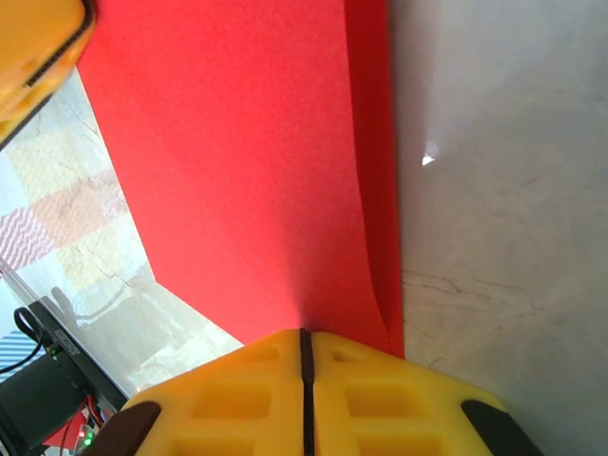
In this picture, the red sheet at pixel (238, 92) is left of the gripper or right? Left for the red sheet at pixel (238, 92).
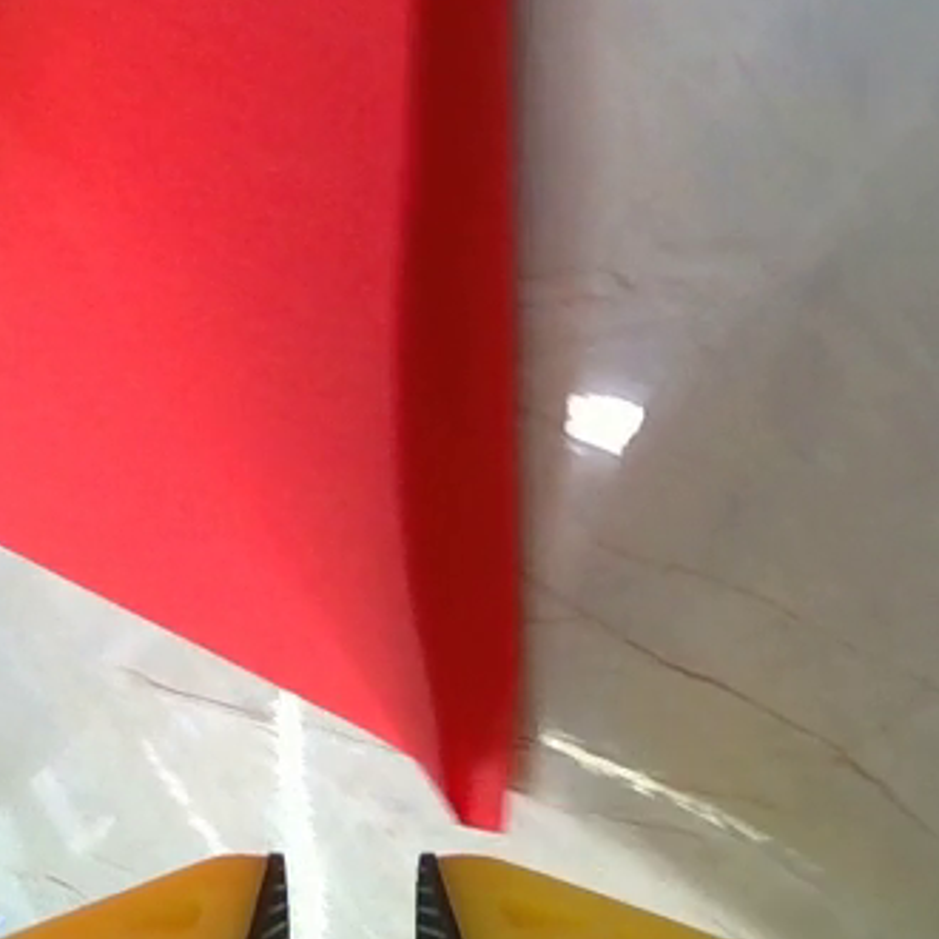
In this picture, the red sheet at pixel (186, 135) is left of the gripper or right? Left for the red sheet at pixel (186, 135).
